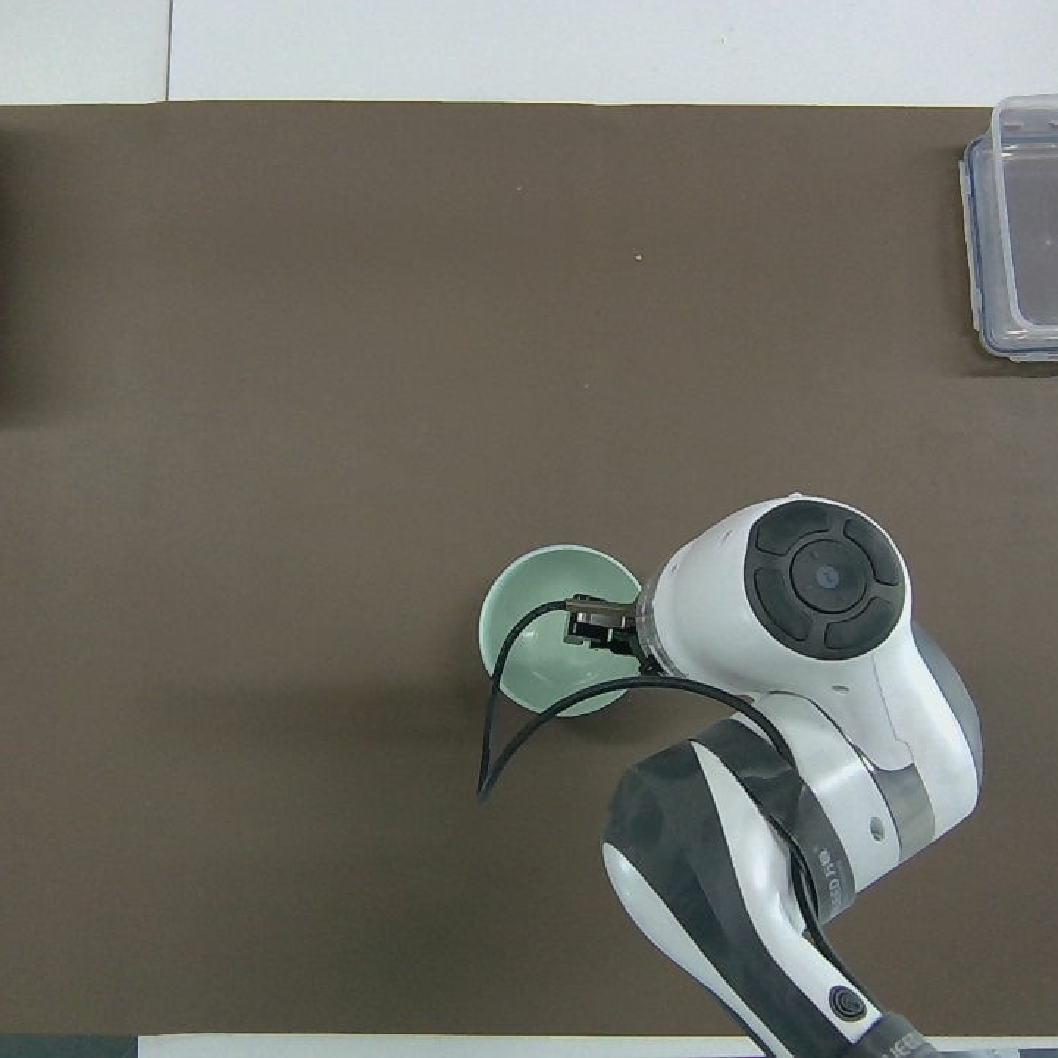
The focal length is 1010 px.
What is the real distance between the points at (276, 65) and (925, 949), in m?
0.945
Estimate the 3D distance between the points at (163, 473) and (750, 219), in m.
0.555
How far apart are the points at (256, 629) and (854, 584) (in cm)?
58.5
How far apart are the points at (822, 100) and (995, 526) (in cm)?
40.9
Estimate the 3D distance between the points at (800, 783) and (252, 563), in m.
0.573
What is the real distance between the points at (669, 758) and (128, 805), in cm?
56.5
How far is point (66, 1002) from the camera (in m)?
0.810
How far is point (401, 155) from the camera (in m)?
0.894
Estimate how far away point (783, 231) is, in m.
0.886
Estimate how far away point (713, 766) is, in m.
0.440
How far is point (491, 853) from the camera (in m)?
0.830
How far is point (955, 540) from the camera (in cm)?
85.5
